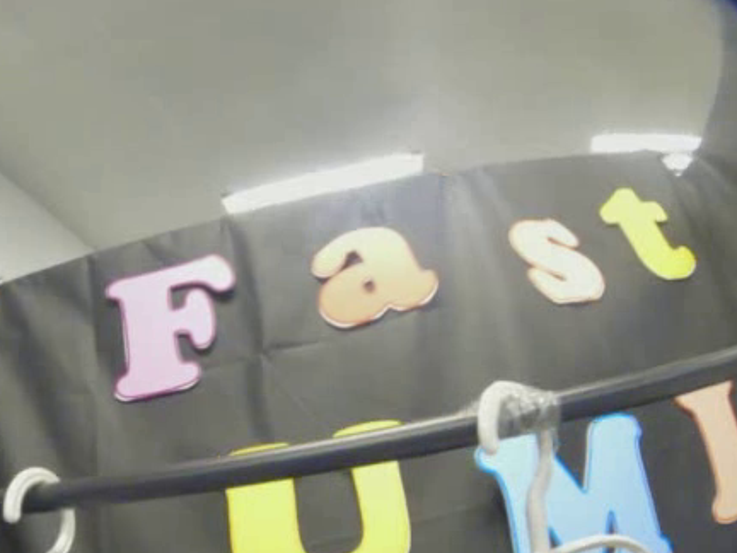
1. Figure out the depth difference between the spot at pixel (118, 169) and the closer spot at pixel (217, 504)
189 centimeters.
2. camera to the black rail @ (323, 451) distance pls
25 centimeters.
3. If I'm looking through this camera, how far away is the spot at pixel (379, 540)?
72 centimeters.
